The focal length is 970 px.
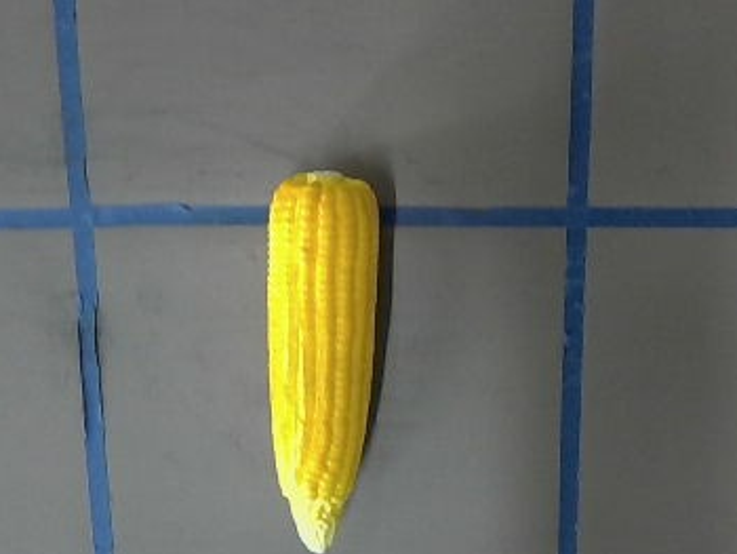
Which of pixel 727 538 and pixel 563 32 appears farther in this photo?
pixel 727 538

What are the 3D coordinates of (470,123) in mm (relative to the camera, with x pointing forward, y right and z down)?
(459, 48, -73)

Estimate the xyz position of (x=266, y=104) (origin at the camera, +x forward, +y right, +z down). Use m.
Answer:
(0.466, -0.048, -0.082)

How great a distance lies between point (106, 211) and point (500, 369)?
20.8 centimetres

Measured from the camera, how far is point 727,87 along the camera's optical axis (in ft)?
1.457

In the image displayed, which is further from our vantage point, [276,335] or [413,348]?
[413,348]

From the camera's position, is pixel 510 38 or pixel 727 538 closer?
pixel 510 38

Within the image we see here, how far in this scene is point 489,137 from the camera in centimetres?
46.0

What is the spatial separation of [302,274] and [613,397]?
17.0cm

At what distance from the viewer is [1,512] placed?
1.713 ft

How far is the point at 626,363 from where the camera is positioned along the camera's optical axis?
1.563 feet

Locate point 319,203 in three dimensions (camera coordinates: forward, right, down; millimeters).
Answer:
(426, -21, -32)

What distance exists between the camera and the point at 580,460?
48.9 cm

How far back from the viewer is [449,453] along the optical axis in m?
0.495

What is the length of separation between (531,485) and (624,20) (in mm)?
234

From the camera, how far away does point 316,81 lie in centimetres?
46.1

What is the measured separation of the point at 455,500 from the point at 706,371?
142 millimetres

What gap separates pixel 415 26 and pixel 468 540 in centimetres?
26.0

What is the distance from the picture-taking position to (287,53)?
1.509ft

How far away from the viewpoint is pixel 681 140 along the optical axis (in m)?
0.451

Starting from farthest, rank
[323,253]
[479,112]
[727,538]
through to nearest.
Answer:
[727,538], [479,112], [323,253]

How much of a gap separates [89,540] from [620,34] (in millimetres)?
370

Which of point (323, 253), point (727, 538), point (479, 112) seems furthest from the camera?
point (727, 538)
